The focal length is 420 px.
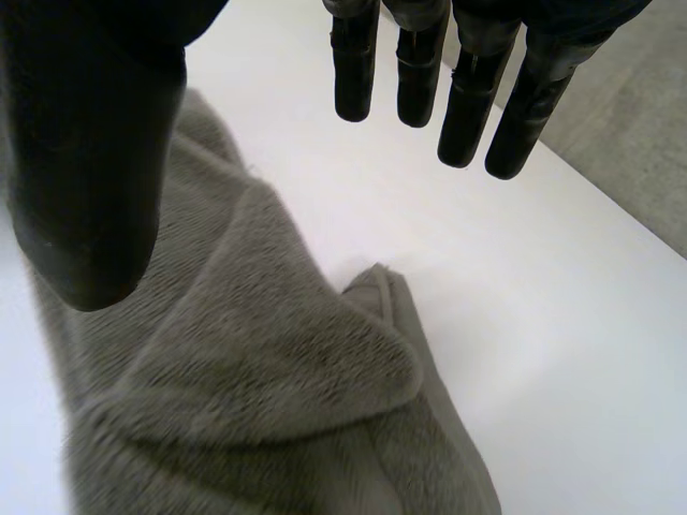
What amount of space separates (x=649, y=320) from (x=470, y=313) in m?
0.222

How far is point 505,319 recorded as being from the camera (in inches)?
17.14

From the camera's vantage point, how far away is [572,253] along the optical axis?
51.3 cm

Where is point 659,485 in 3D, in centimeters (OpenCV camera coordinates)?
(28.0, 20.3, 36.8)

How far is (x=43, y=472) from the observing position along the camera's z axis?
28.3 cm

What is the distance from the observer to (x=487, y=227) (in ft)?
1.655

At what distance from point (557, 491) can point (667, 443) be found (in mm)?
132

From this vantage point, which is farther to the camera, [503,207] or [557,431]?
[503,207]

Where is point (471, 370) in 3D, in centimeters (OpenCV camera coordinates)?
(12.4, 10.9, 39.5)

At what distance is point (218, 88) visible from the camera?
0.541 meters

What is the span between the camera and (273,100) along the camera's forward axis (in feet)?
1.812

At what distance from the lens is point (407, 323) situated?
391 millimetres

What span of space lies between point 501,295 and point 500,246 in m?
0.069

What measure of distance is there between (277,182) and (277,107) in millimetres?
132

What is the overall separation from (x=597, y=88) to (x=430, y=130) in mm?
248

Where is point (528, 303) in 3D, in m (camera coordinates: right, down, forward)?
(0.203, 0.053, 0.454)

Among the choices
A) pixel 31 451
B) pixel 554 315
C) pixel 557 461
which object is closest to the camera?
pixel 31 451

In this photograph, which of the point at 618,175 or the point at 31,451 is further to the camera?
the point at 618,175

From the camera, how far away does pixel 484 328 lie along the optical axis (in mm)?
424

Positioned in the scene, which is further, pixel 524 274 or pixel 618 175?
pixel 618 175

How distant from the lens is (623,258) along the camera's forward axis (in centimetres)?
52.7

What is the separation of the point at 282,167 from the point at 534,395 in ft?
1.155

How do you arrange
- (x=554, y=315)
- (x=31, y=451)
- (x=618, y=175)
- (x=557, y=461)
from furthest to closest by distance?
(x=618, y=175) > (x=554, y=315) > (x=557, y=461) > (x=31, y=451)
